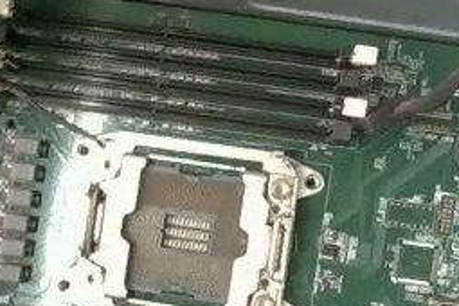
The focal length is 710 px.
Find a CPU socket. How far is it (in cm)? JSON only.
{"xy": [186, 249], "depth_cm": 28.9}
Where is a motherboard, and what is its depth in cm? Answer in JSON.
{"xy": [134, 225], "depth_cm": 29.0}
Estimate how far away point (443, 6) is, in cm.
25.4
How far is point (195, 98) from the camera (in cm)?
29.0
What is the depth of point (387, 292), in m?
0.288
